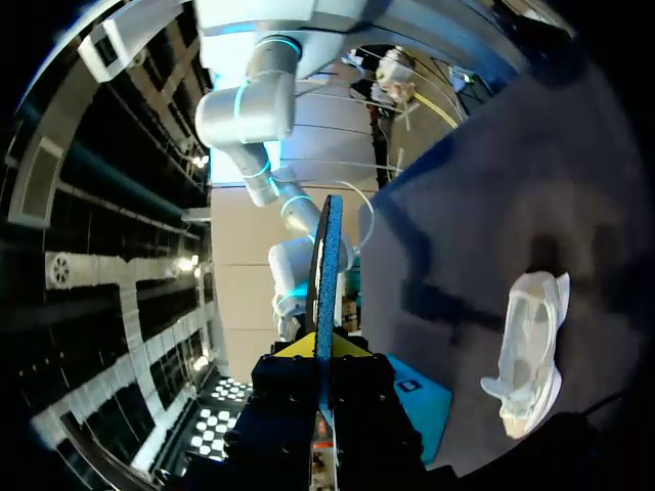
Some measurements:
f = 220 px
depth to point (205, 96): 0.27 m
farther one between point (236, 260) and point (160, 217): Point (160, 217)
point (227, 353) depth from viewpoint: 2.17 m
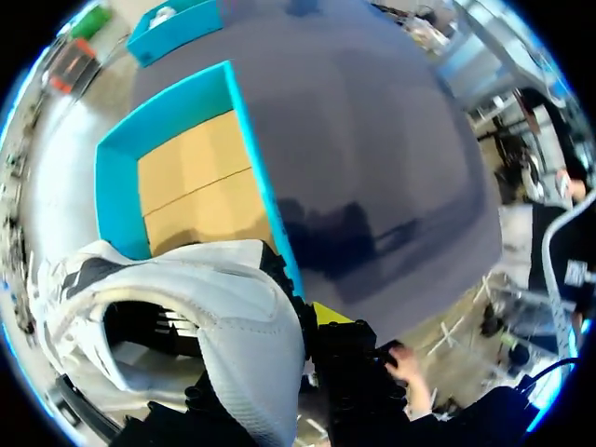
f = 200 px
depth to point (267, 74): 0.35 m
point (236, 204) depth from viewpoint: 0.35 m
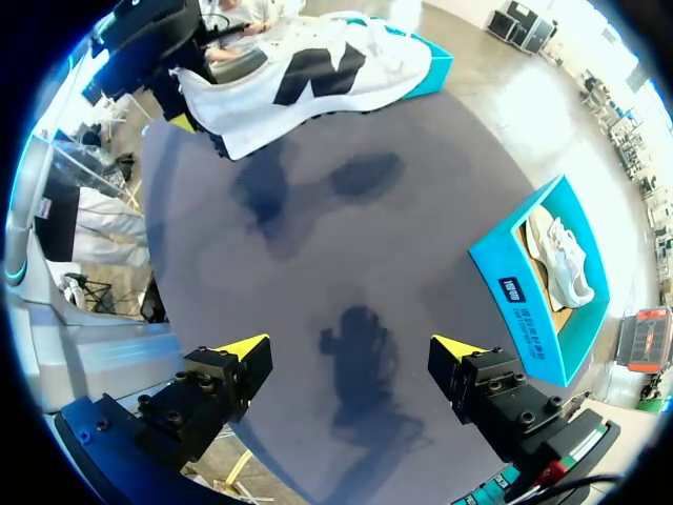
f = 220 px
depth to point (315, 157): 0.44 m
point (371, 339) depth from viewpoint: 0.38 m
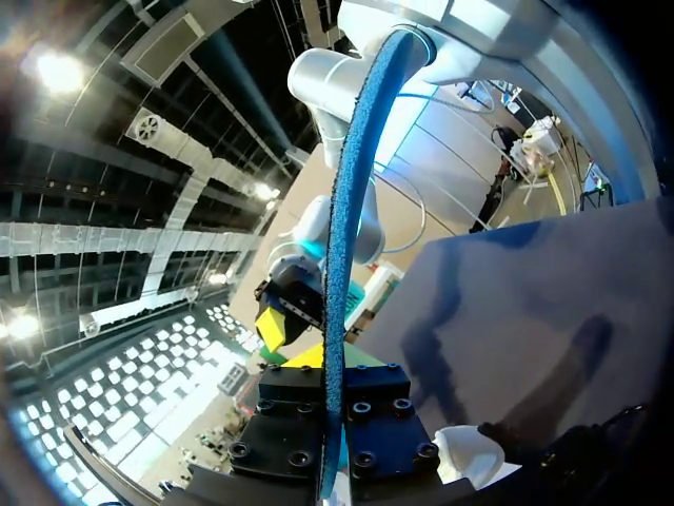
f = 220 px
depth to point (249, 188): 7.35 m
point (289, 413) depth from viewpoint: 0.06 m
